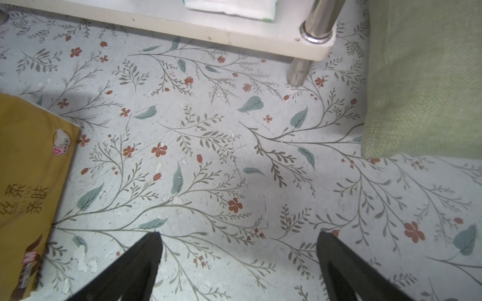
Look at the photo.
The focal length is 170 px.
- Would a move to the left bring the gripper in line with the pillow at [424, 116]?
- no
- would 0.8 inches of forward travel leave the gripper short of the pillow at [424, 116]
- yes
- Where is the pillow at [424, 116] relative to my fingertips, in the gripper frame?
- 4.9 inches right / 2.2 inches up / 1.9 inches forward
